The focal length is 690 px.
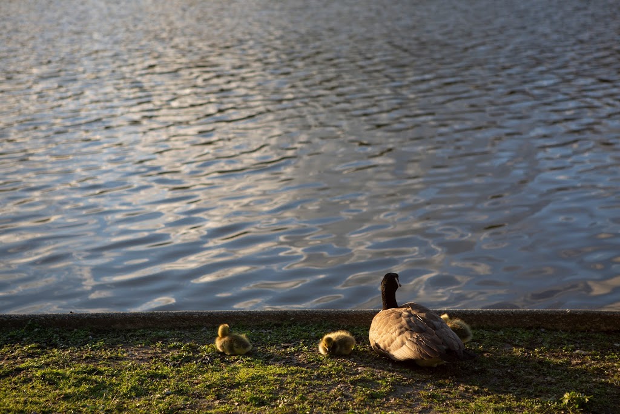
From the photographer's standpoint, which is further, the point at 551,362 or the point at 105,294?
the point at 105,294

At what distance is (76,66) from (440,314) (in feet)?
76.0

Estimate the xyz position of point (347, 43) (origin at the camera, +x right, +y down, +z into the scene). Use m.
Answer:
(1.61, -6.94, 29.47)

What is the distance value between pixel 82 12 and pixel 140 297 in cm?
4347

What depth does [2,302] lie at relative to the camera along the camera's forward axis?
30.5ft

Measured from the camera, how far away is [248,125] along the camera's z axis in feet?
58.9

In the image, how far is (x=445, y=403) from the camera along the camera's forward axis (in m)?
5.59

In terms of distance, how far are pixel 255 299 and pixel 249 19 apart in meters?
33.4

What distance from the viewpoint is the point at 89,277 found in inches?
396

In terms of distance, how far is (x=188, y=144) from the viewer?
16.7 metres

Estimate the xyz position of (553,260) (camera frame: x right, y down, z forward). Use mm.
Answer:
(3532, 772, 10055)

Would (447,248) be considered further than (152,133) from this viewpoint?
No

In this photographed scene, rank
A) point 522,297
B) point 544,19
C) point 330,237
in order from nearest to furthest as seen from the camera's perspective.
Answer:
point 522,297
point 330,237
point 544,19

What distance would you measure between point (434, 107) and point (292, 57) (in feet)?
31.4

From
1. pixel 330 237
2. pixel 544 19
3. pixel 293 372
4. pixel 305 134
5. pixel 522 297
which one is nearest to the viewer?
pixel 293 372

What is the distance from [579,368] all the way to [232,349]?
3.15m

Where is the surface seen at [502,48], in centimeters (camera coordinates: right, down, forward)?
(732, -601, 2641)

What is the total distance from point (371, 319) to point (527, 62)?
61.5 ft

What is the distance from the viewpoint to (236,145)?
16312 millimetres

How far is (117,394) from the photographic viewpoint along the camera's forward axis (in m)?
5.83

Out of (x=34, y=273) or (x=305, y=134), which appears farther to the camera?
(x=305, y=134)

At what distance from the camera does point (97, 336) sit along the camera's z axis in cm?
714

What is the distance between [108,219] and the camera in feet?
40.1
